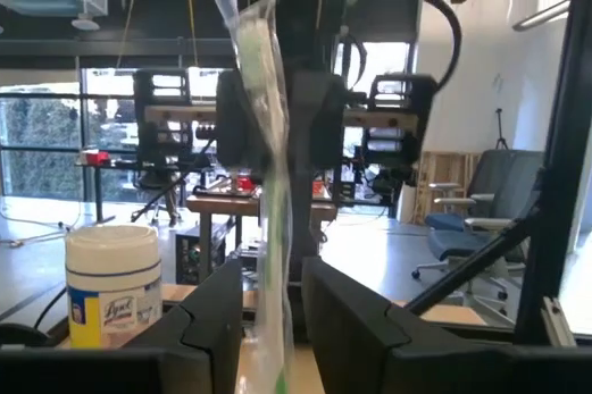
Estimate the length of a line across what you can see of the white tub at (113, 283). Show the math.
Real size ~ 10.0 cm
Edges: (66, 287), (161, 284)
Size in pixels = sqrt((161 - 66)**2 + (287 - 284)**2) = 95 px
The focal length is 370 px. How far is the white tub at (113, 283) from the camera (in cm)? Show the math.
Distance = focal length * real size / size in pixels = 370 * 10.0 / 95 = 38.9 cm
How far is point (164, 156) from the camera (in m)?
0.248
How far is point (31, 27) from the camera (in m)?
4.567
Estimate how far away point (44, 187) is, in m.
4.846
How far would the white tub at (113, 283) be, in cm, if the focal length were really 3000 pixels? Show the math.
Distance = focal length * real size / size in pixels = 3000 * 10.0 / 95 = 315.8 cm
